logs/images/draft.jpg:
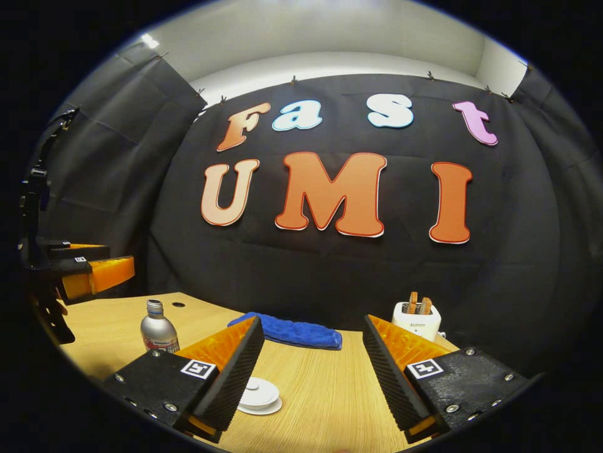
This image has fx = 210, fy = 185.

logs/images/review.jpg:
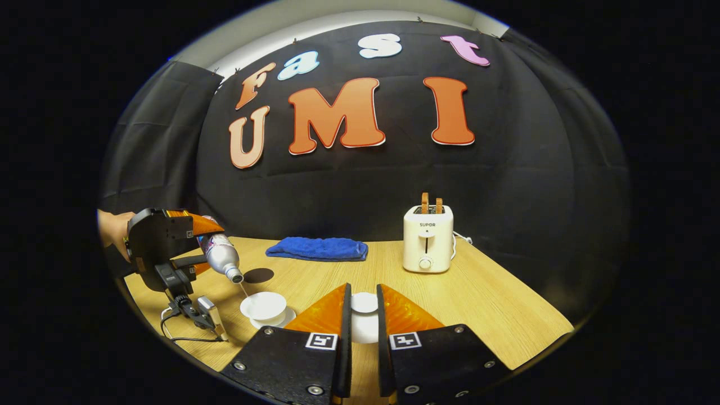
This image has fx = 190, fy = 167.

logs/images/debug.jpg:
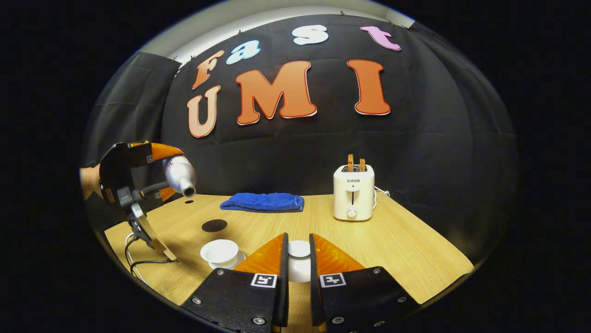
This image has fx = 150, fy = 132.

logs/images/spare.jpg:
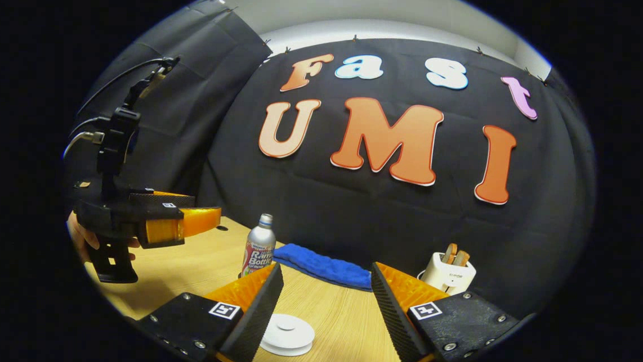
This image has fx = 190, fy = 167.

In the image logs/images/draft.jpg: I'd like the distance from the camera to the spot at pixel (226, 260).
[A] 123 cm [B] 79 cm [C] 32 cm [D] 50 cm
B
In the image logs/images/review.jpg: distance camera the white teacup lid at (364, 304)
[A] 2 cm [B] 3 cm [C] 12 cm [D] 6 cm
C
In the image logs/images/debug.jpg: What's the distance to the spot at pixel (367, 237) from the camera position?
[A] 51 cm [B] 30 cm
B
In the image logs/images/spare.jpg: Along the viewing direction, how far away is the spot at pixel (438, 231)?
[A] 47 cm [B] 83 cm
A
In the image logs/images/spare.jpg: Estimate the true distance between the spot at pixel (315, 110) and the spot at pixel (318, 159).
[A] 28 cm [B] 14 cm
A
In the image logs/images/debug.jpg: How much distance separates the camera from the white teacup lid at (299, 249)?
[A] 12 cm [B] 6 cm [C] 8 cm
A
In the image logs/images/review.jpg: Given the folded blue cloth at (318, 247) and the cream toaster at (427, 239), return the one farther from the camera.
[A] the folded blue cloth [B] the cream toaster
A
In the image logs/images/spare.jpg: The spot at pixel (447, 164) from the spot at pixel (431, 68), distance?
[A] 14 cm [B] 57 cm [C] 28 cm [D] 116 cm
B
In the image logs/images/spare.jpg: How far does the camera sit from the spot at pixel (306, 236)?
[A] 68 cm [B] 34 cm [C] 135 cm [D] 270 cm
A
